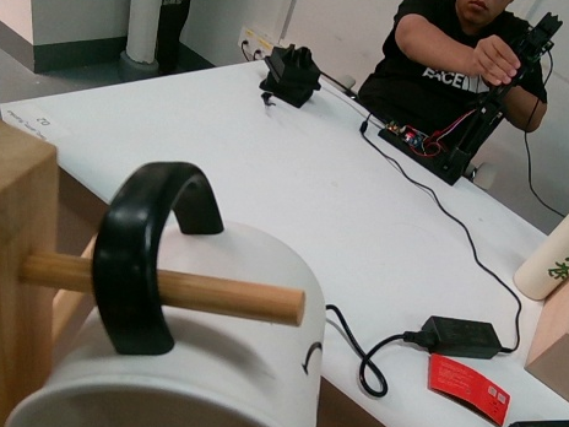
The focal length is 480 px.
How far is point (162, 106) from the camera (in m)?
0.778
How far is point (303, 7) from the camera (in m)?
1.938
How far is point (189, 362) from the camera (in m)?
0.118
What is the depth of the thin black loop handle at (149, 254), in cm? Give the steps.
Actual span ≈ 5.2 cm
Opposite edges: (111, 343), (189, 164)
Apparent span = √((189 - 111)² + (343 - 164)²) = 195 px
Depth = focal length · actual span / apparent span = 480 · 5.2 / 195 = 12.8 cm
